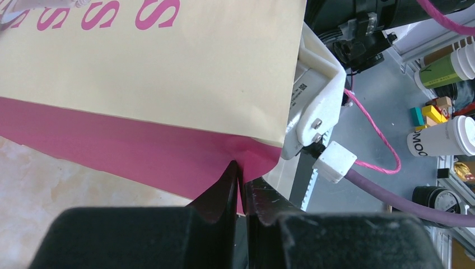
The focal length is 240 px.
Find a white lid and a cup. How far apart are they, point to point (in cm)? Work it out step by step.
White lid: at (462, 126), depth ≈ 52.0 cm
Cup: at (447, 138), depth ≈ 53.2 cm
Offset across the image ≈ 3.4 cm
Depth offset = 53.2 − 52.0 = 1.2 cm
Straight-line distance = √(offset across the image² + depth offset²) = √(3.4² + 1.2²) = 3.6 cm
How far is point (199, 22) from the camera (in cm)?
11.0
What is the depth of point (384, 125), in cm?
57.9
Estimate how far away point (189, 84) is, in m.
0.103
